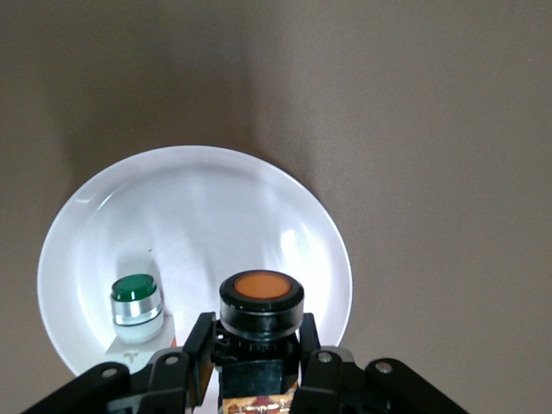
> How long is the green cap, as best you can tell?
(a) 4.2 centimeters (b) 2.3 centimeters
b
